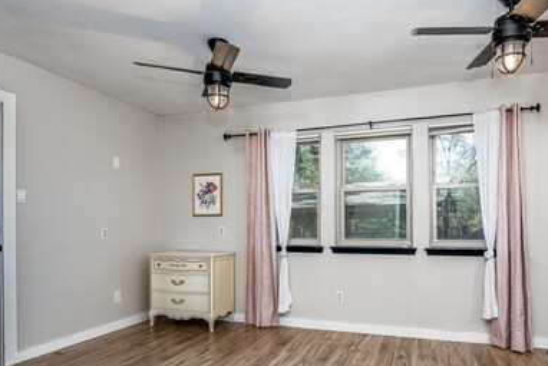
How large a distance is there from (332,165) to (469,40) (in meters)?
1.72

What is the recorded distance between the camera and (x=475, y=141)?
10.9 ft

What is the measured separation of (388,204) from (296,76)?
62.6 inches

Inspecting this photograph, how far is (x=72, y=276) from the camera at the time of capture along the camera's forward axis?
11.7 feet

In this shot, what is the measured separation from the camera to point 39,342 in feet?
10.5

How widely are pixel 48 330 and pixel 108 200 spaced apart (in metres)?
1.39

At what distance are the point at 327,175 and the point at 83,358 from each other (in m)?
2.87

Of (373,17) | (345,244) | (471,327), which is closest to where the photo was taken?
(373,17)

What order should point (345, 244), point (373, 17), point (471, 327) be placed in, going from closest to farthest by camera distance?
point (373, 17) → point (471, 327) → point (345, 244)

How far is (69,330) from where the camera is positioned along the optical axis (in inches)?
136

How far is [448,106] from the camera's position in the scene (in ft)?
11.5

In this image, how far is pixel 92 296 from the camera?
3724 millimetres

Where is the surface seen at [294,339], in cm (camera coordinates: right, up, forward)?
(22, -158, 343)

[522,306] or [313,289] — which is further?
[313,289]

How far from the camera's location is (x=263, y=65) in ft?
10.9

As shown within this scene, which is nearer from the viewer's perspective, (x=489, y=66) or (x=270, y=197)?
(x=489, y=66)

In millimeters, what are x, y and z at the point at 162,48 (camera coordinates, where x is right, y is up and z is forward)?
(-846, 1024, 3043)

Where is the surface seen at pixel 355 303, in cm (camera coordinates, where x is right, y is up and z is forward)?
(88, -130, 365)

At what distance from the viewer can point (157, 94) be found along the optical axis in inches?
160

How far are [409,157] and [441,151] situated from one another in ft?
1.01

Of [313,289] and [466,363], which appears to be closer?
[466,363]

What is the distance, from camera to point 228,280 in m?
4.09

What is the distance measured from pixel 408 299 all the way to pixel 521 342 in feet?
3.35
